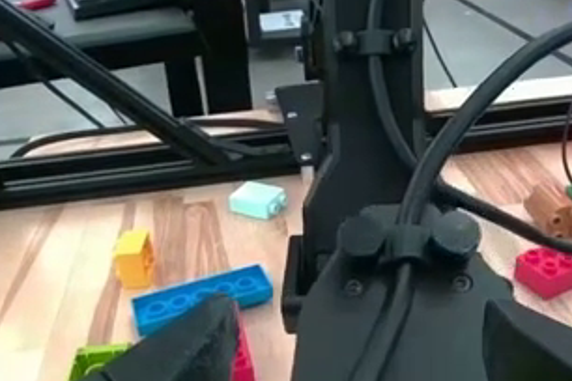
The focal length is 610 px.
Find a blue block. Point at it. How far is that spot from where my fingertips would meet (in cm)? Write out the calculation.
Where the fingertips would meet: pixel (361, 321), depth ~ 10.9 cm
Blue block: pixel (242, 281), depth ~ 43.6 cm
Ahead = object depth - fingertip depth = 43.6 - 10.9 = 32.7 cm
Right of the fingertips ~ -5.4 cm
Down from the fingertips ~ 2.7 cm
Distance = sqrt(ahead**2 + right**2 + down**2) = sqrt(32.7**2 + (-5.4)**2 + 2.7**2) = 33.3 cm
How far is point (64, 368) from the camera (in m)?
0.390
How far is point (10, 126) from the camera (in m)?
2.763
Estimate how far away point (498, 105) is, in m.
0.668
